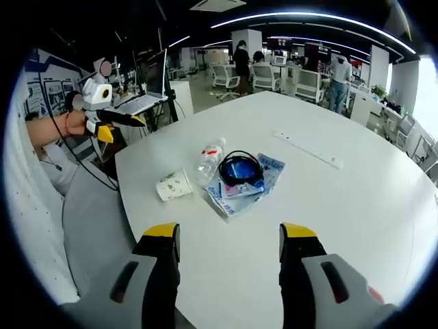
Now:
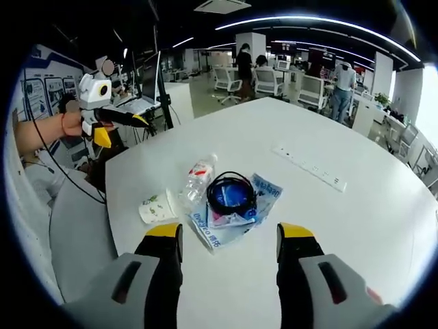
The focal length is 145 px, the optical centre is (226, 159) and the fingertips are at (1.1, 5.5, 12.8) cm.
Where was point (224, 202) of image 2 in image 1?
[235, 175]
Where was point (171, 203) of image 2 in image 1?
[187, 178]
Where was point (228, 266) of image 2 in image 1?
[242, 231]
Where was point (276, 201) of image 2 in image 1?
[280, 174]
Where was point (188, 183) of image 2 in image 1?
[202, 161]
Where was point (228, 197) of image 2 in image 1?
[238, 171]
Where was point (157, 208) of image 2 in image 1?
[175, 183]
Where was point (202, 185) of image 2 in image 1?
[214, 163]
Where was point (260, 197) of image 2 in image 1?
[266, 171]
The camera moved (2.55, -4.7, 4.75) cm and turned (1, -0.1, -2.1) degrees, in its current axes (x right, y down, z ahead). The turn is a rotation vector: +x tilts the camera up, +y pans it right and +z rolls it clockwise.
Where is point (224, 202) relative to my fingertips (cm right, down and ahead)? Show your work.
Match in image 1: (235, 175)
Lens distortion: small
Corrected for the turn = (235, 175) rotated by (-1, 0.1, 2.1) degrees = (235, 178)
Disparity in y = 178 − 202 = -24 px
Pixels from centre = 178 − 159 = 19 px
Depth = (focal length × move down − pixels from centre × move ahead) / disparity = (145 × (-4.7) − 19 × 4.75) / (-24) = (-681.5 − 90.25) / (-24) = -771.75 / (-24) = 32.2 cm
Right of the camera ≈ -0.4 cm
Down from the camera ≈ 9.9 cm
Offset = (right, down, depth) − fingertips = (-0.4, 9.9, 32.2) − (1.1, 5.5, 12.8) = (-1.5, 4.4, 19.4) cm
Between the fingers? no
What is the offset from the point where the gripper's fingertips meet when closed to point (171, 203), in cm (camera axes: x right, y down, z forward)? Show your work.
Match in image 1: (187, 178)
Lens distortion: too large to triangulate
Estimated depth ≈ 29.8 cm
Right of the camera ≈ -12.5 cm
Down from the camera ≈ 9.8 cm
Offset = (right, down, depth) − fingertips = (-12.5, 9.8, 29.8) − (1.1, 5.5, 12.8) = (-13.6, 4.3, 17.0) cm
Between the fingers? no
